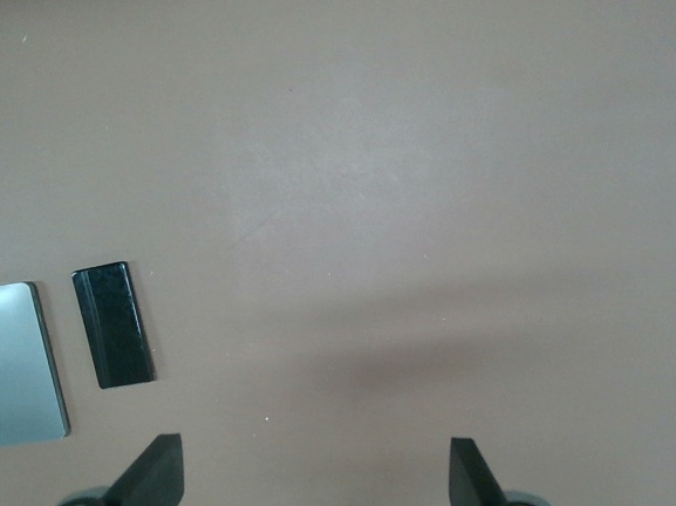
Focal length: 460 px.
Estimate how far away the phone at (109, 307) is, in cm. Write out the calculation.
Real size: about 15.7 cm
Opposite edges: (99, 266), (128, 384)
Size in the image = sqrt((128 - 99)^2 + (384 - 266)^2) = 122 px
Depth = focal length * real size / size in the image = 460 * 15.7 / 122 = 59.2 cm
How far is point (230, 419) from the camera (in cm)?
58.8
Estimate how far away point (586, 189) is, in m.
0.523
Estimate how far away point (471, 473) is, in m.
0.123
